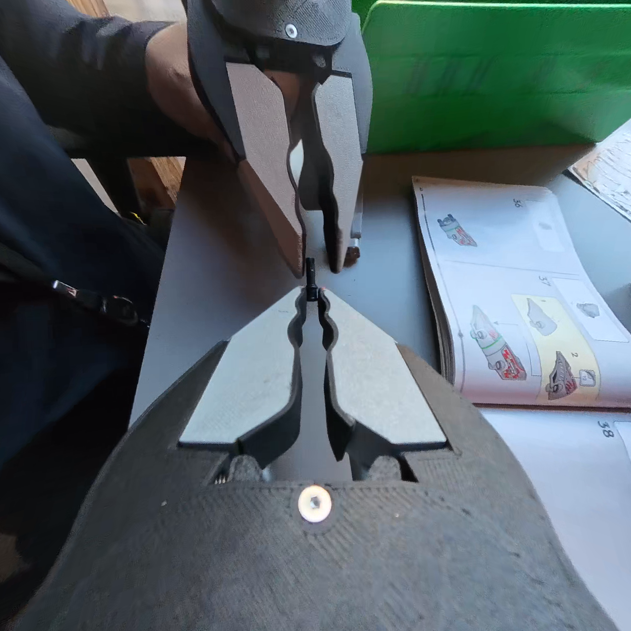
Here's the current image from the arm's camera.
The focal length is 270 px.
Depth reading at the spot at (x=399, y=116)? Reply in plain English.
By my estimate, the spot at (x=399, y=116) is 218 mm from the camera.
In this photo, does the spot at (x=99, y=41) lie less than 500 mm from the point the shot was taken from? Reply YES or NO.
YES
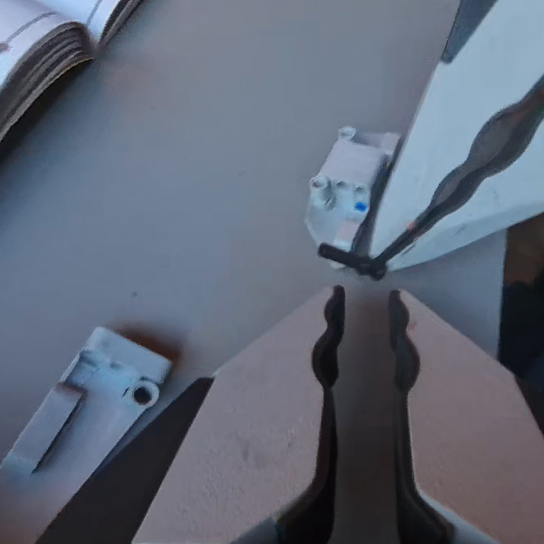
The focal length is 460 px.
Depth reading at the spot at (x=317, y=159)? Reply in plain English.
By my estimate, the spot at (x=317, y=159) is 206 mm from the camera.
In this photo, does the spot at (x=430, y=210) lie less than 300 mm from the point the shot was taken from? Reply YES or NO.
YES
